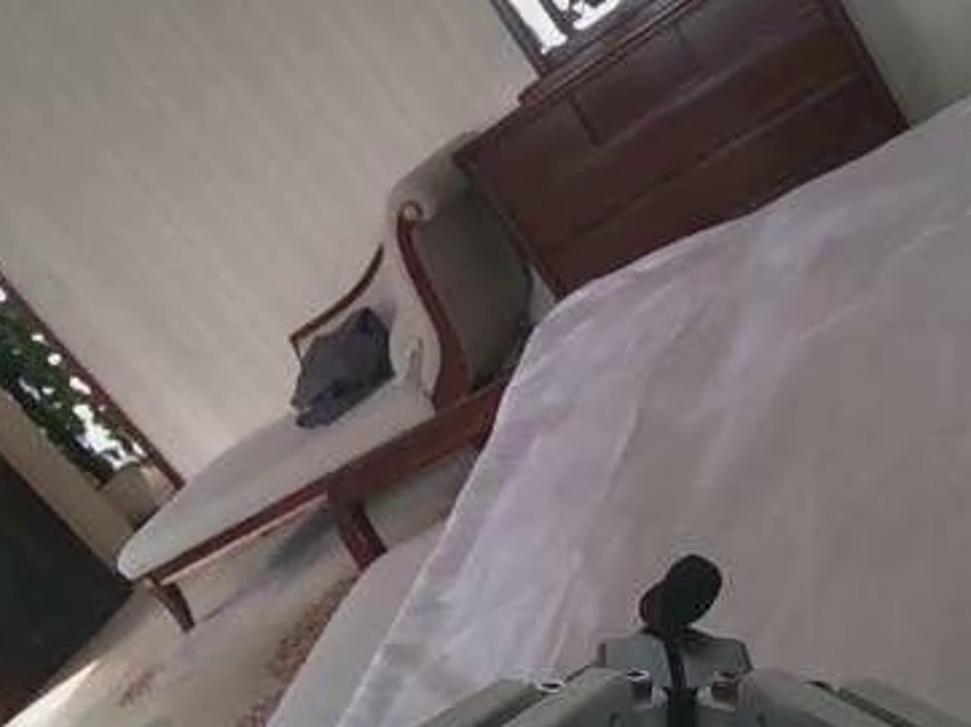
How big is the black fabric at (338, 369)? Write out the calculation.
Actual size ≈ 40.6 cm
Opposite edges: (292, 404), (387, 334)
Size in the image = √((387 − 292)² + (404 − 334)²) = 118 px
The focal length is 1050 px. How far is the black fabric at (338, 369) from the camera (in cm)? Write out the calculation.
Distance = focal length × actual size / size in the image = 1050 × 40.6 / 118 = 361.3 cm
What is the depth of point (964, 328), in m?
0.839
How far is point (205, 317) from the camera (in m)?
4.144
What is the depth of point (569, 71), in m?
2.977
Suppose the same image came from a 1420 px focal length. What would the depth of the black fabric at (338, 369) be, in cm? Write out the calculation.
Distance = focal length × actual size / size in the image = 1420 × 40.6 / 118 = 488.6 cm
